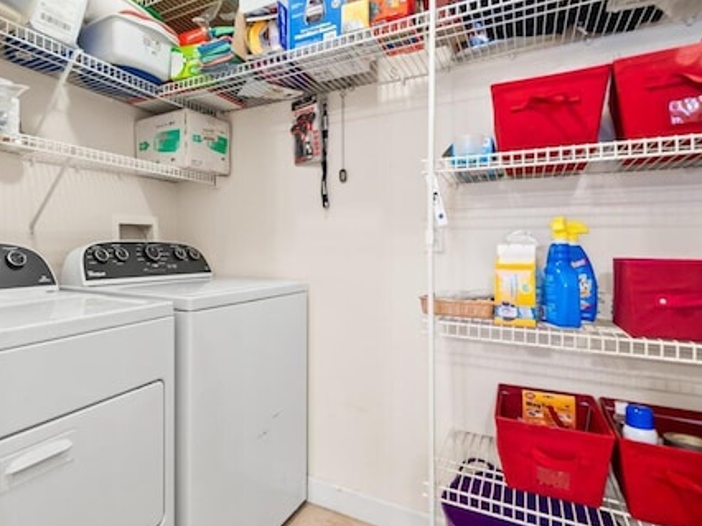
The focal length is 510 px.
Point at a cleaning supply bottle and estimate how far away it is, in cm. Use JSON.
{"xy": [561, 281], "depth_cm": 122.7}
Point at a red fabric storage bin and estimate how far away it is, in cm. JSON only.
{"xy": [701, 300], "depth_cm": 105.1}
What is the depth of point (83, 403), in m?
1.027
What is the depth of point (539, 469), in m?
1.189
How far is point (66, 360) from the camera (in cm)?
99.5
